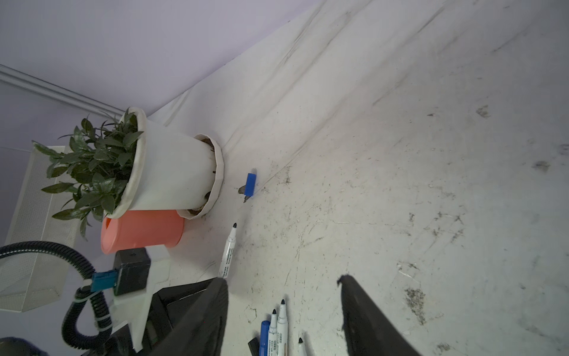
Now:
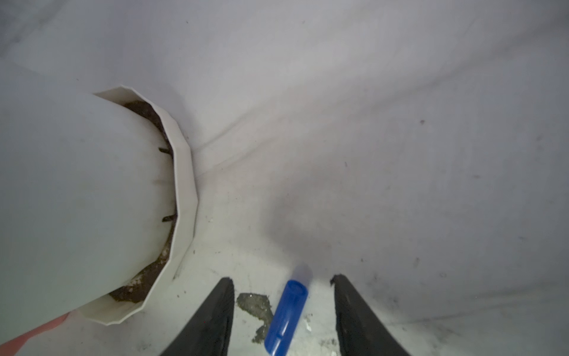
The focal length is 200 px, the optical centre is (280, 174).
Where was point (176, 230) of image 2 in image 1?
[216, 171]
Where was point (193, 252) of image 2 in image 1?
[223, 183]
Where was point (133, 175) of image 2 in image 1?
[202, 155]
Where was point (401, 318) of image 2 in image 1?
[279, 169]
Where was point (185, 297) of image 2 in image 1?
[222, 201]
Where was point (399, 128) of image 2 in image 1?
[272, 116]
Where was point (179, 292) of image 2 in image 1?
[220, 201]
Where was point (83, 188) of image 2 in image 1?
[191, 155]
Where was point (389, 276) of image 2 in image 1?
[275, 159]
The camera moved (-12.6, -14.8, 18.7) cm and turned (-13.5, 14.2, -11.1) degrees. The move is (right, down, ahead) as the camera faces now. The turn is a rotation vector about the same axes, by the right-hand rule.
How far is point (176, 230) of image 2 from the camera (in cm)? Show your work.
Same point in image 1: (216, 171)
Lens distortion: small
Without the rotation = (216, 171) rotated by (13.5, -14.2, 11.1) degrees = (158, 99)
Shift in y = 99 - 230 = -131 px
Pixels from centre = 99 - 174 = -75 px
Depth = (focal length * move down - pixels from centre * move ahead) / shift = (200 * (-14.8) - (-75) * 18.7) / (-131) = (-2960 - (-1402.5)) / (-131) = -1557.5 / (-131) = 11.9 cm
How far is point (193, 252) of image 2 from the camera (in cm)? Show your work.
Same point in image 1: (223, 183)
Lens distortion: small
Without the rotation = (223, 183) rotated by (13.5, -14.2, 11.1) degrees = (166, 116)
Shift in y = 116 - 252 = -136 px
Pixels from centre = 116 - 174 = -58 px
Depth = (focal length * move down - pixels from centre * move ahead) / shift = (200 * (-14.8) - (-58) * 18.7) / (-136) = (-2960 - (-1084.6)) / (-136) = -1875.4 / (-136) = 13.8 cm
